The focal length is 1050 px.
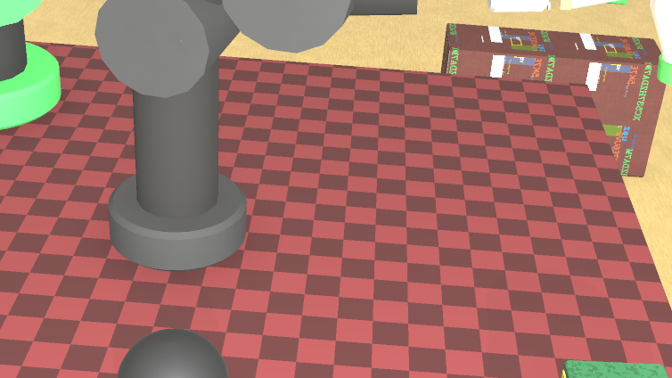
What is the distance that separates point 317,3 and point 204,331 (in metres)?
0.25

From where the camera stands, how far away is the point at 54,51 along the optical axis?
3.625 feet

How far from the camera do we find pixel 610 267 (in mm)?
822

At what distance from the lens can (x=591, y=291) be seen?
31.15 inches

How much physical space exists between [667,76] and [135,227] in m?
0.39

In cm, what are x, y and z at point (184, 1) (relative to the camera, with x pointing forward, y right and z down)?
(67.3, -9.7, -12.1)

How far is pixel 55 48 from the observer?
111.1 cm

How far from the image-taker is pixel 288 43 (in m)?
0.62

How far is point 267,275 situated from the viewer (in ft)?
2.57

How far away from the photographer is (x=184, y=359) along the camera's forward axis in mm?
601

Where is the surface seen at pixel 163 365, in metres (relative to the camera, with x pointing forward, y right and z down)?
(0.597, -0.098, 0.100)

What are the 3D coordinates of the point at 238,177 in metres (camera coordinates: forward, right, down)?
(0.904, -0.084, -0.010)

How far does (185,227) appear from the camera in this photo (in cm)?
76.9

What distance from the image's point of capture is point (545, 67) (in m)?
2.29

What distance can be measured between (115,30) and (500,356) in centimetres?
34.1
